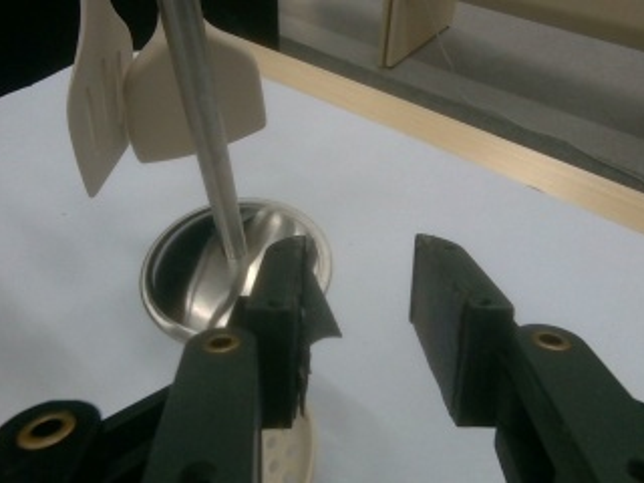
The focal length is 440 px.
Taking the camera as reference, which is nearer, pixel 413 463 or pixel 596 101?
pixel 413 463

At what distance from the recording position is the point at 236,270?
34.0 centimetres

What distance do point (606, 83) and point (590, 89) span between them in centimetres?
9.9

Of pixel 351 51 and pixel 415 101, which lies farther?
pixel 351 51

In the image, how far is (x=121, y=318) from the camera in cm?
32.0

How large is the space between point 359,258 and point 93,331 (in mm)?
206

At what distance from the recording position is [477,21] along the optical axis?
2.17 metres

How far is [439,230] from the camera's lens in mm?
377

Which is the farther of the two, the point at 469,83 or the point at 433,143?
the point at 469,83

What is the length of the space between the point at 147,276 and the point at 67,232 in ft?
0.32

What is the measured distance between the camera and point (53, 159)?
43.0cm

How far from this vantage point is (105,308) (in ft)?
1.06

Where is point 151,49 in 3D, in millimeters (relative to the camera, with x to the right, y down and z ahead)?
(-95, -108, 243)

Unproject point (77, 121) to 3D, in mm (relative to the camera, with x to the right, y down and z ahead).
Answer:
(-126, -62, 223)

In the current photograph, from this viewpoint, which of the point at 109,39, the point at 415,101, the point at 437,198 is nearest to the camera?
the point at 109,39

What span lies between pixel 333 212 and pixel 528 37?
7.082 ft

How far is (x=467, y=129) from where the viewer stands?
502mm

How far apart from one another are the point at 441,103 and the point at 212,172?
1.61m

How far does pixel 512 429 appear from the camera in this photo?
0.227 ft

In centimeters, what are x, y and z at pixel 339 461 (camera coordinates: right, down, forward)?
(1.0, 13.1, 25.9)

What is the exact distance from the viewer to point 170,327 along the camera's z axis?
0.31 metres

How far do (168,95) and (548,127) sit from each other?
166.7 centimetres

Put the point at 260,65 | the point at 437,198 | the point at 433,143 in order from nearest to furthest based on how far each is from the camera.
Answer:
the point at 437,198 < the point at 433,143 < the point at 260,65
